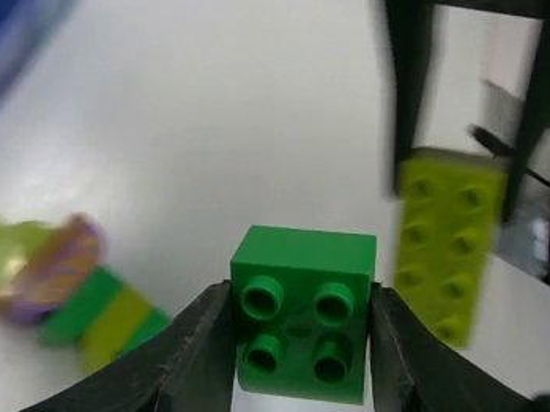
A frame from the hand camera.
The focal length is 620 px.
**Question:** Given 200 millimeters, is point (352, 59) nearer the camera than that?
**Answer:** no

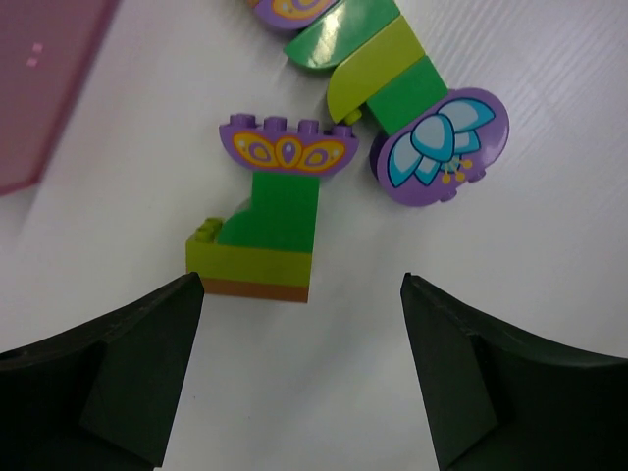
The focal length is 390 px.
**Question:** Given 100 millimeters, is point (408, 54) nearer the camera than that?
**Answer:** no

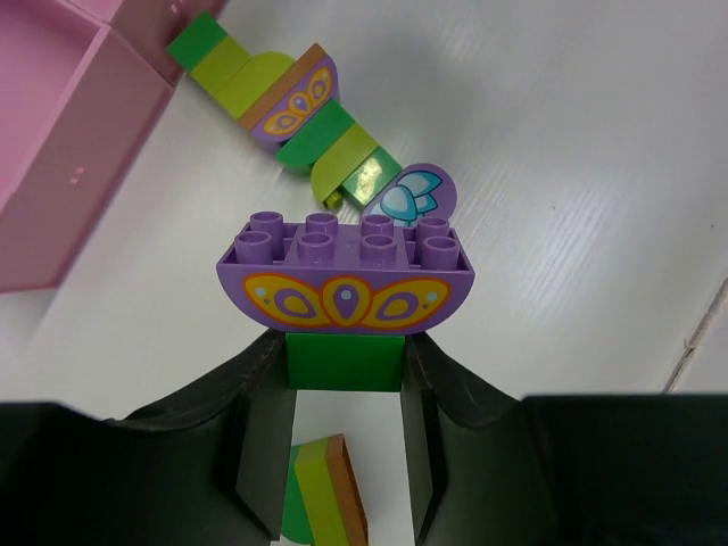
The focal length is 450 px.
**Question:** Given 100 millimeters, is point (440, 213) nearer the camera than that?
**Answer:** no

